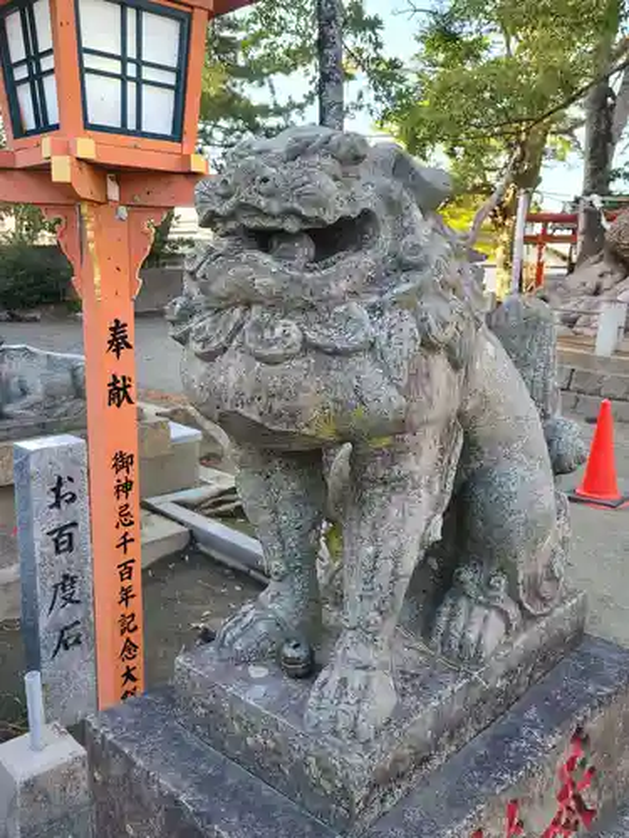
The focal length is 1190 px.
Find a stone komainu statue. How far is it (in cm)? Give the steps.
Pixel: (381, 384)
Edge pixels: (291, 133), (441, 651)
Apparent size = √((441 - 291)² + (651 - 133)²) = 539 px
Actual size ≈ 80.0 cm
Distance = focal length × actual size / apparent size = 1190 × 80.0 / 539 = 176.6 cm
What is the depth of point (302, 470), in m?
1.934
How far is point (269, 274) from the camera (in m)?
1.651
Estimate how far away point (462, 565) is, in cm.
207.9
